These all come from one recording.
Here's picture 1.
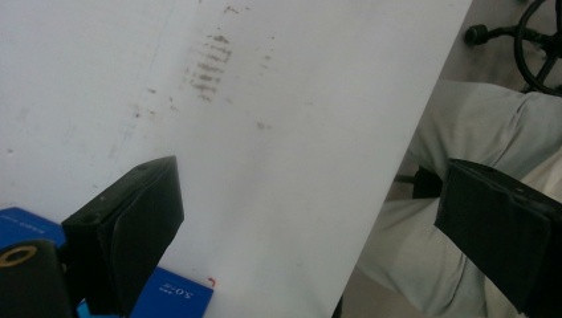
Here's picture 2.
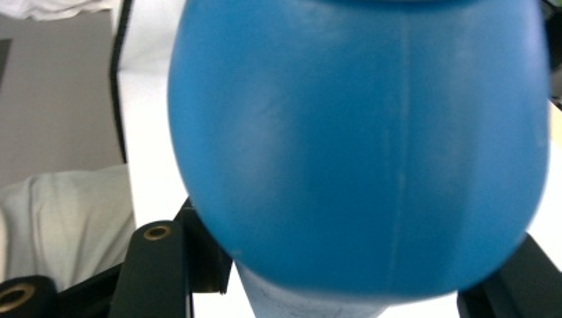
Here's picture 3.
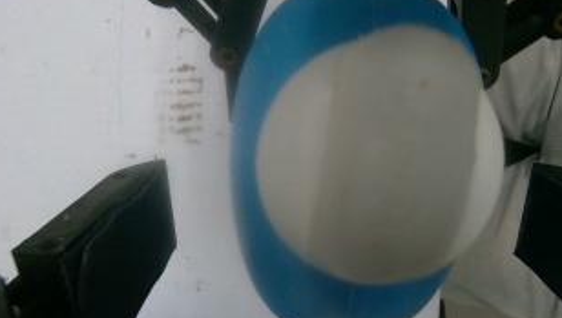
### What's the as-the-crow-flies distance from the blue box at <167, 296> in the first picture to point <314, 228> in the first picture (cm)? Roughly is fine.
17 cm

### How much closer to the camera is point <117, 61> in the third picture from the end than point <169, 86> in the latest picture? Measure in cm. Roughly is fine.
5 cm

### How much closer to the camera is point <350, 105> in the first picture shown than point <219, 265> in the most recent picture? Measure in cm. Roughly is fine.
5 cm

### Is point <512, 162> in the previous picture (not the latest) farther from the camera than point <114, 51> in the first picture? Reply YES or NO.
NO

